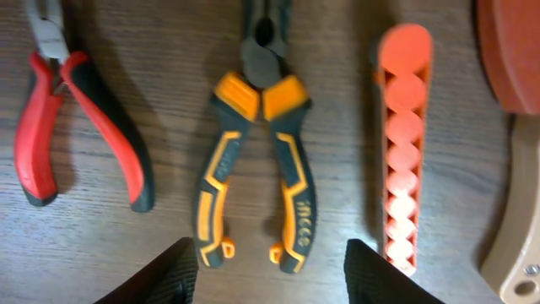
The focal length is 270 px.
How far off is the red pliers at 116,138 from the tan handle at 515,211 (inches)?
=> around 7.9 inches
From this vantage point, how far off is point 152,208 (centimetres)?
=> around 14.8 centimetres
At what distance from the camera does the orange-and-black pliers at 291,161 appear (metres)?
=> around 0.122 metres
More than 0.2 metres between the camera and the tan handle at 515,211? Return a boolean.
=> false
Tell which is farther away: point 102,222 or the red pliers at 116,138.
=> point 102,222
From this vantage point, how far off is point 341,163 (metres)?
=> around 0.142 metres
